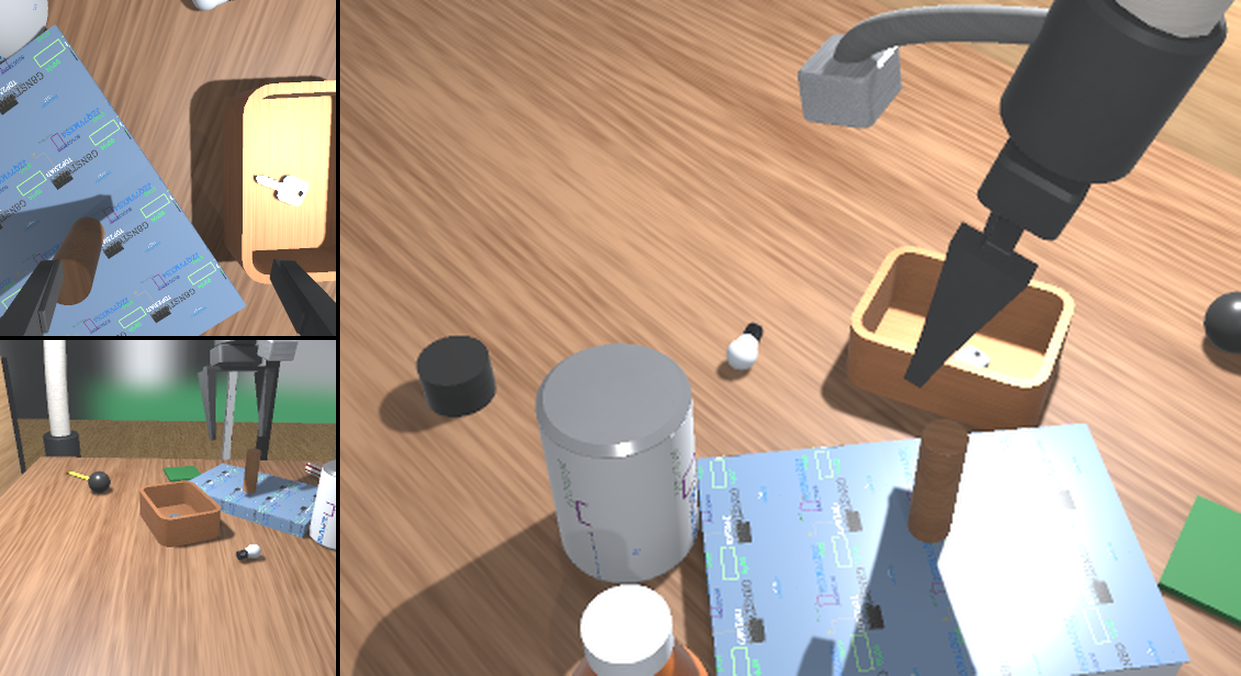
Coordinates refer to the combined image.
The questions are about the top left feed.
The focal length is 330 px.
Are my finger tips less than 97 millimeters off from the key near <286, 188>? No
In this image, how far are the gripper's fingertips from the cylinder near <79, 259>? 50 millimeters
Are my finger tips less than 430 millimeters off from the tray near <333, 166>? Yes
